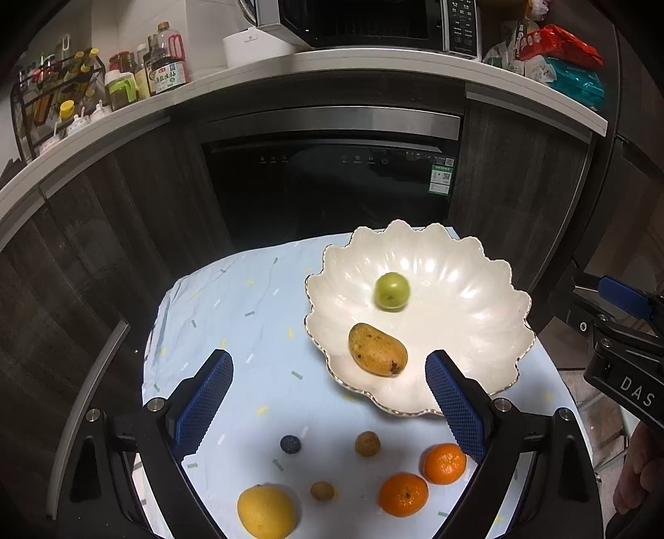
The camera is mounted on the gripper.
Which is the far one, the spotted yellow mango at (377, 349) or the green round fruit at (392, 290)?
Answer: Probably the green round fruit.
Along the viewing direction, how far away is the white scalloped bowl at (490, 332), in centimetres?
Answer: 28.2 cm.
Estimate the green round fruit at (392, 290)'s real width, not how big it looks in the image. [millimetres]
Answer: Maybe 48 mm.
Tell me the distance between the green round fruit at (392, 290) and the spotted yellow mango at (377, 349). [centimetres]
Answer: Around 8.9 cm.
